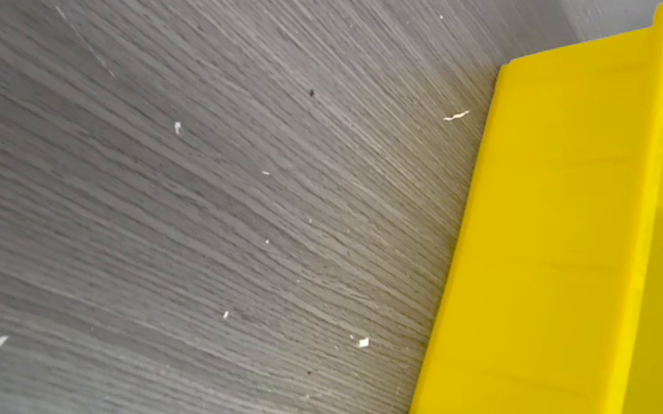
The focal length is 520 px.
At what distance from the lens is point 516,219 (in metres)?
0.26

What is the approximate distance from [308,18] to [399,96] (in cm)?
6.0

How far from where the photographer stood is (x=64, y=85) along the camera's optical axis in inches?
4.92

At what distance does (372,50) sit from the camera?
22.5 centimetres

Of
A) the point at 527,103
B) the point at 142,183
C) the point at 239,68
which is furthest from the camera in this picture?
the point at 527,103

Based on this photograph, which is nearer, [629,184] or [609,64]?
[629,184]

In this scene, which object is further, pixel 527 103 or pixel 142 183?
pixel 527 103

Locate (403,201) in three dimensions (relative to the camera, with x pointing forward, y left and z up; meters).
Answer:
(0.241, -0.029, 0.002)

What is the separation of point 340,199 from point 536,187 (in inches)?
3.87

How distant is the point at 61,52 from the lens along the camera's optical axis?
12.5cm

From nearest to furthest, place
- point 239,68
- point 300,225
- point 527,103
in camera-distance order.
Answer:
point 239,68 < point 300,225 < point 527,103

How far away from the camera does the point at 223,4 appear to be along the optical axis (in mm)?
166

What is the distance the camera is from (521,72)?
29.8 centimetres

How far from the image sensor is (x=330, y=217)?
0.20 metres

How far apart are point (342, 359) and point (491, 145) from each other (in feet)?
0.45

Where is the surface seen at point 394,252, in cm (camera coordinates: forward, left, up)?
(23.6, -2.5, -1.9)

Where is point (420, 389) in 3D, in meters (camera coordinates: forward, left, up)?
(0.242, -0.037, -0.076)

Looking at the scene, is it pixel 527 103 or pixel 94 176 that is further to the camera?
pixel 527 103

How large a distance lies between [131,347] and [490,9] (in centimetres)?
25.4

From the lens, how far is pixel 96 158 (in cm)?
13.2

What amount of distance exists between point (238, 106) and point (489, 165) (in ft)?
0.51

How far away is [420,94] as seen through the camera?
252mm

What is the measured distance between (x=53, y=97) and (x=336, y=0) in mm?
121
